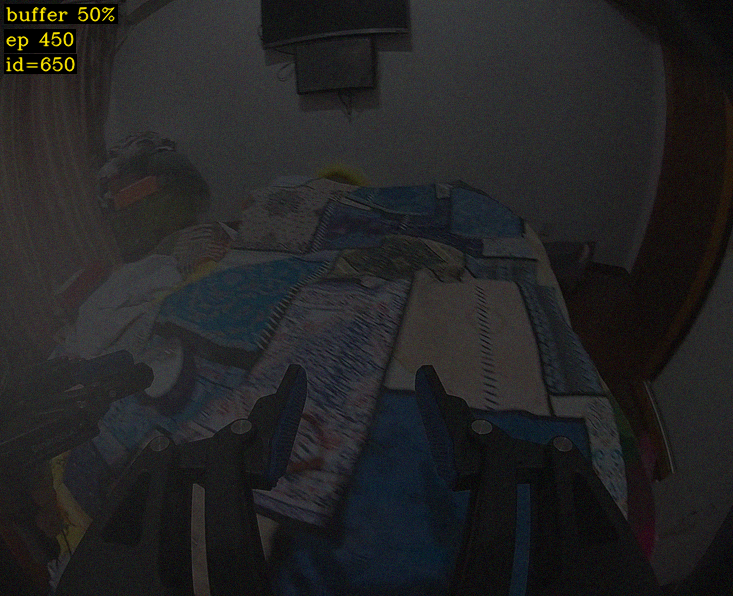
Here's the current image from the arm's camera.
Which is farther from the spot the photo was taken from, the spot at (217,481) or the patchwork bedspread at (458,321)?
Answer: the patchwork bedspread at (458,321)
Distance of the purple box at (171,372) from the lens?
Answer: 0.280 metres
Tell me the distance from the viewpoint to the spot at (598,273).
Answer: 1.493 metres
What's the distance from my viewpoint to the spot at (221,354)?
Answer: 0.335 metres
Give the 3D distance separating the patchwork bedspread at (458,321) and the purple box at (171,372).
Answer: 0.357 metres
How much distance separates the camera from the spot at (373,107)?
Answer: 1.181 metres
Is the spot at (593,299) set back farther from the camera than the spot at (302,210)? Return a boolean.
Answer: true
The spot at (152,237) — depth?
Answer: 1.281 metres
